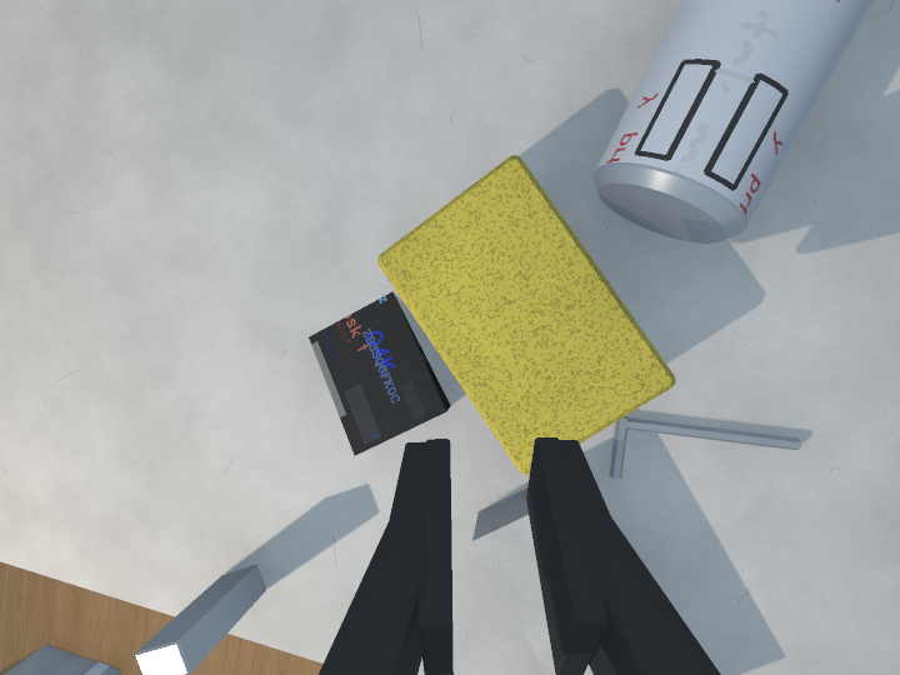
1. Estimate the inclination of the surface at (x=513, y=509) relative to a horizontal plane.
~90°
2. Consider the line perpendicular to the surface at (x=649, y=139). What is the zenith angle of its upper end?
~38°
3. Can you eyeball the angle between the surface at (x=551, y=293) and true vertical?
~90°
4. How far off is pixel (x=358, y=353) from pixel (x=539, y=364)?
~8cm
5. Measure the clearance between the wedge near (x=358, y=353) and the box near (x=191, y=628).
~8cm
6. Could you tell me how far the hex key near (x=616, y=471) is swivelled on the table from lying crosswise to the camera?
~5°
